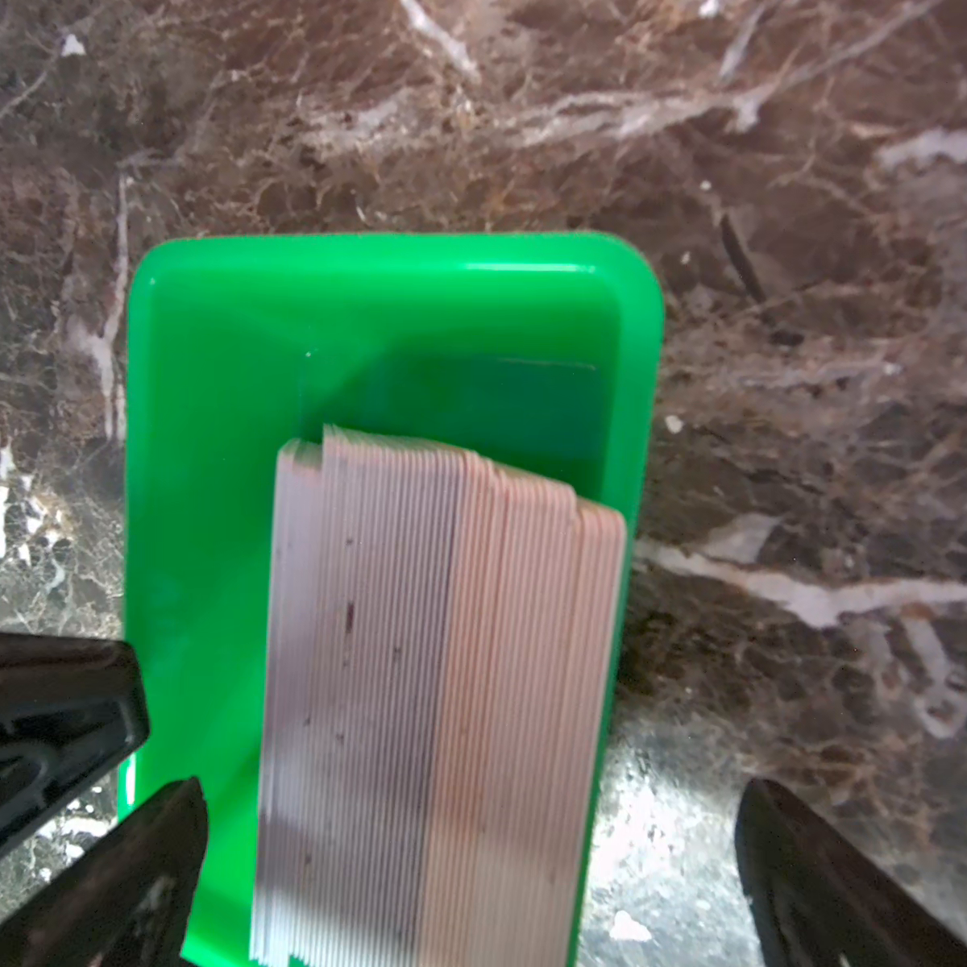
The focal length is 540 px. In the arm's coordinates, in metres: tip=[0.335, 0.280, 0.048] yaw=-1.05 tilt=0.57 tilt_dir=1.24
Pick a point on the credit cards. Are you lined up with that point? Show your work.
Credit cards: at (434, 670)
Where the gripper would land: (461, 812)
Offset right in the image ≈ 0.002 m
Offset up in the image ≈ 0.029 m
Image right, in the arm's axes = (cos(yaw), sin(yaw)) = (cos(-1.05), sin(-1.05)) = (0.498, -0.867)
Image up, in the arm's axes = (-sin(yaw), cos(yaw)) = (0.867, 0.498)
Move = offset right × image right + offset up × image up = 0.002 × (0.498, -0.867) + 0.029 × (0.867, 0.498) = (0.026, 0.013) m
New position = tip + move = (0.335, 0.280) + (0.026, 0.013) = (0.361, 0.293) m
Length of the move = √(0.026² + 0.013²) = 0.029 m
Lined up (within 0.02 m)? 0.029 ≥ 0.02, so no
